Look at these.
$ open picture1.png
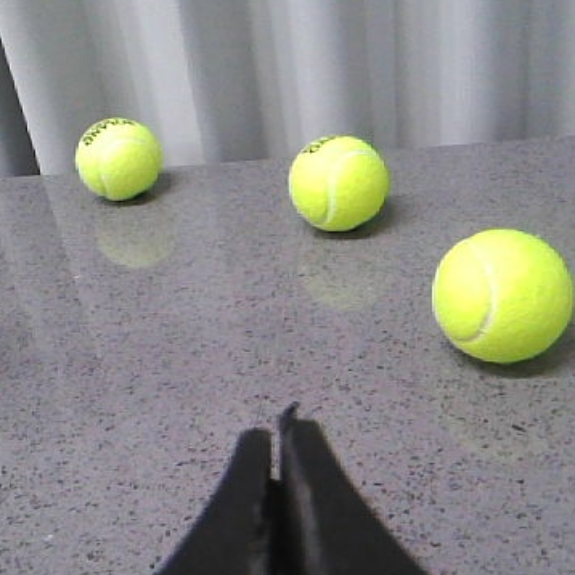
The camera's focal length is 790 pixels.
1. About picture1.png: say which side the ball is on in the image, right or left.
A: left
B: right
B
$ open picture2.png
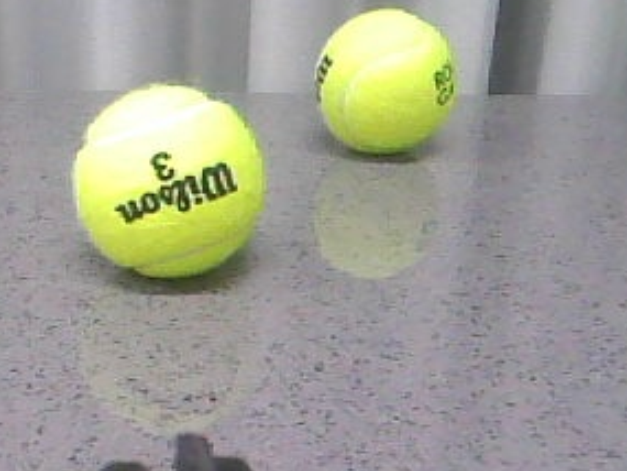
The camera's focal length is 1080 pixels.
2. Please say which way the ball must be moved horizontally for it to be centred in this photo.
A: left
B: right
B
